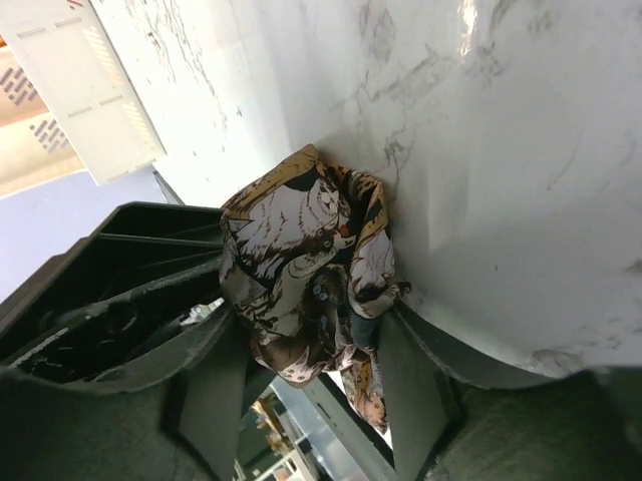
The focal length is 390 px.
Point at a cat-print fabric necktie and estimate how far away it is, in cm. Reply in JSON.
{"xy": [308, 260], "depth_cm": 12.0}
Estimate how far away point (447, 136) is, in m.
0.09
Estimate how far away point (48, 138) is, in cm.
62.5
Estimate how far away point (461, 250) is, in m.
0.10
